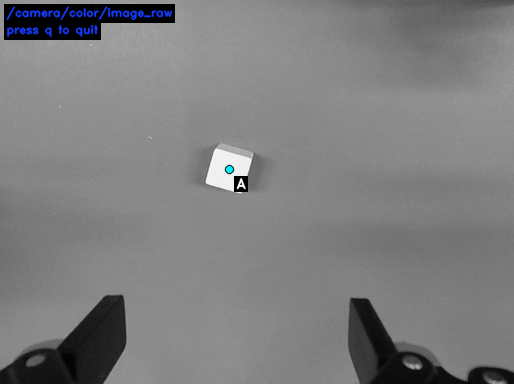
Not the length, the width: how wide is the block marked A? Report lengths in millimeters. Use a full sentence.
Side to side, the width of the block marked A is about 53 mm.
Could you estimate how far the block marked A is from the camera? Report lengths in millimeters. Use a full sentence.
The block marked A has a depth from the camera of 491 mm.
